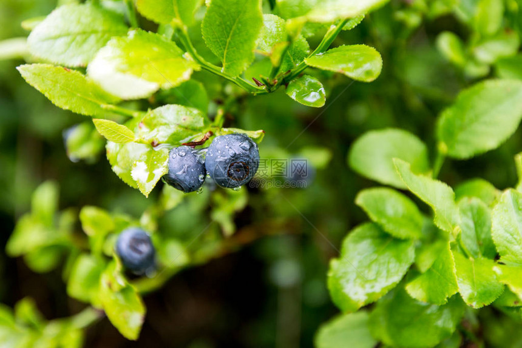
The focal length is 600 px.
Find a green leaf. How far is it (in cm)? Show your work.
Position in the image: (139, 65)
Endpoints: (87, 69), (195, 63)
Size in the image = √((195 - 87)² + (69 - 63)²) = 108 px
Real size ≈ 1.5 cm
Distance from the camera = focal length × real size / size in the image = 600 × 1.5 / 108 = 8.3 cm
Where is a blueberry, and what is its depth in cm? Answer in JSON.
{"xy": [232, 160], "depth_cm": 8.9}
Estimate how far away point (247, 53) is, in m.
0.085
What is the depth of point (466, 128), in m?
0.118
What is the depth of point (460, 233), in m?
0.098
